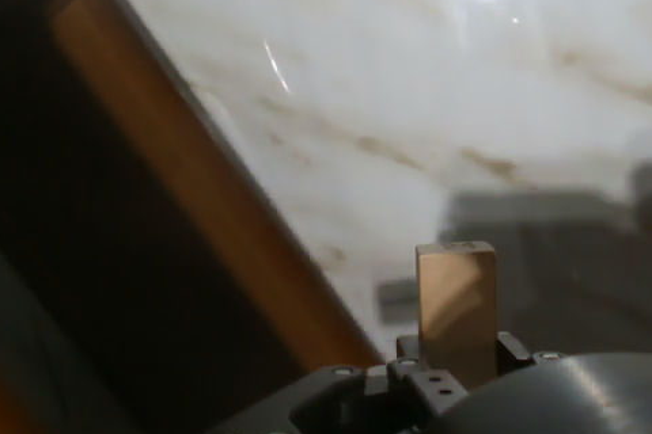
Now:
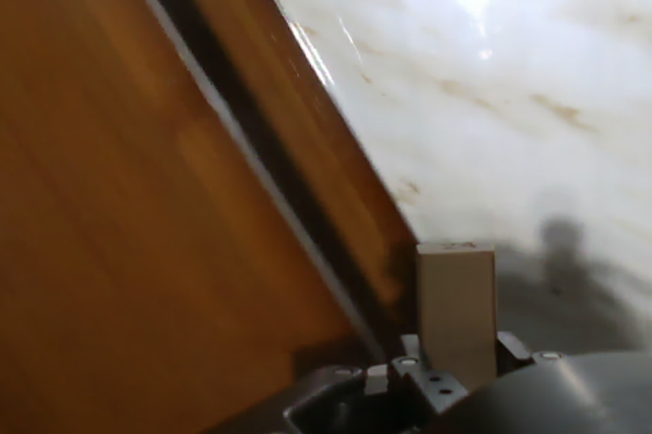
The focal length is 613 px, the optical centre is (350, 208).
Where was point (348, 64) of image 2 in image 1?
[253, 123]
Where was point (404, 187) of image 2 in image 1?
[327, 256]
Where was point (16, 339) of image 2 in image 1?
out of view
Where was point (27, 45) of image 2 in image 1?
out of view
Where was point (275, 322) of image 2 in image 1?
out of view
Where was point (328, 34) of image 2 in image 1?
[227, 92]
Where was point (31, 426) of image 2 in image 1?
out of view
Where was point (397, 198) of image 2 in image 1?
[321, 267]
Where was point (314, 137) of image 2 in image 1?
[220, 208]
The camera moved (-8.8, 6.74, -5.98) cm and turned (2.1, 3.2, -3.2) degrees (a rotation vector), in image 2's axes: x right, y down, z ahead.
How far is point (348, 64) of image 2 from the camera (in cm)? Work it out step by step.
Same point in image 1: (253, 123)
Lens distortion: small
Corrected for the turn = (253, 123) rotated by (-2.1, -3.2, 3.2) degrees = (222, 139)
Parallax in x = 222 - 348 = -126 px
Pixels from centre = 222 - 350 = -128 px
Depth = (focal length * move right - pixels from centre * move ahead) / parallax = (613 * (-8.8) - (-128) * (-5.98)) / (-126) = (-5394.4 - 765.44) / (-126) = -6159.84 / (-126) = 48.9 cm
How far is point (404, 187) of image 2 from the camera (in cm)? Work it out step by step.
Same point in image 1: (327, 256)
Lens distortion: small
Corrected for the turn = (327, 256) rotated by (-2.1, -3.2, 3.2) degrees = (289, 277)
Parallax in x = 289 - 404 = -115 px
Pixels from centre = 289 - 350 = -61 px
Depth = (focal length * move right - pixels from centre * move ahead) / parallax = (613 * (-8.8) - (-61) * (-5.98)) / (-115) = (-5394.4 - 364.78) / (-115) = -5759.18 / (-115) = 50.1 cm
